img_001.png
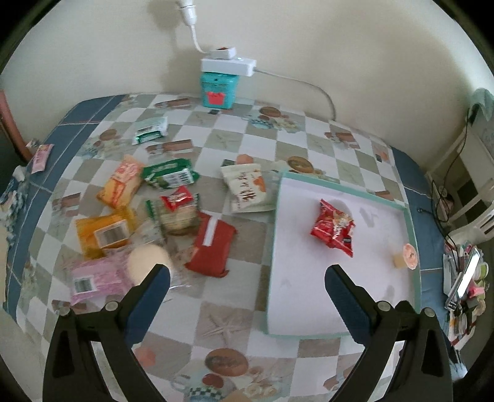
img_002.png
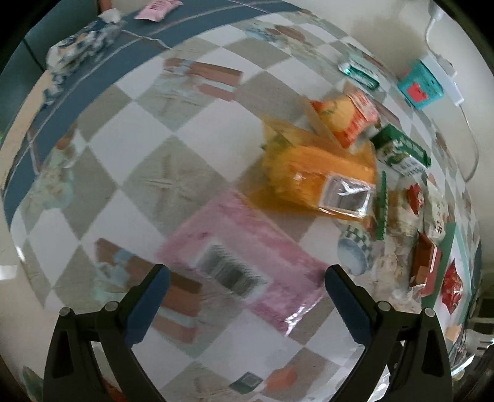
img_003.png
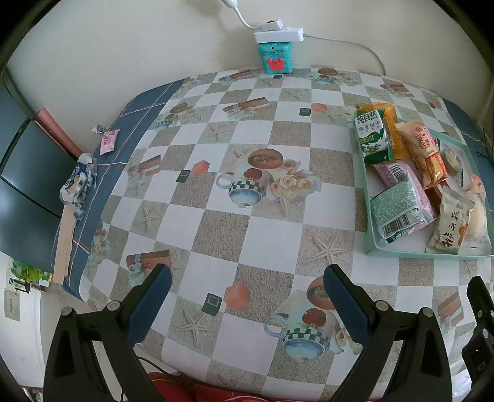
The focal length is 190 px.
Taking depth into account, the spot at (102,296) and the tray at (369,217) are 0.42 meters apart.
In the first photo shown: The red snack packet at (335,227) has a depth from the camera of 0.24 meters.
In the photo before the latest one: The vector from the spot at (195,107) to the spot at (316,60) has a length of 0.18 meters.
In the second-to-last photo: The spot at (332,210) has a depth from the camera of 0.12 meters.
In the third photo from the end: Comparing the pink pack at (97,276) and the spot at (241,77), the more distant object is the spot at (241,77).
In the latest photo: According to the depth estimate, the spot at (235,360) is 0.17 meters from the camera.
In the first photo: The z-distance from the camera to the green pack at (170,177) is 0.25 meters.
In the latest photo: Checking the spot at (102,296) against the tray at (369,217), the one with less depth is the tray at (369,217).
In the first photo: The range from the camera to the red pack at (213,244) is 0.22 meters.
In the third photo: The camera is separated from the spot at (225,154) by 0.30 meters.
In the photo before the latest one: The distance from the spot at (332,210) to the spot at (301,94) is 0.13 meters.
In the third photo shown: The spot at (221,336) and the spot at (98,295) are 0.25 meters apart.
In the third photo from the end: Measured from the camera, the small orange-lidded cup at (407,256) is 0.23 meters away.
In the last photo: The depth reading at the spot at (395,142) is 0.19 meters.
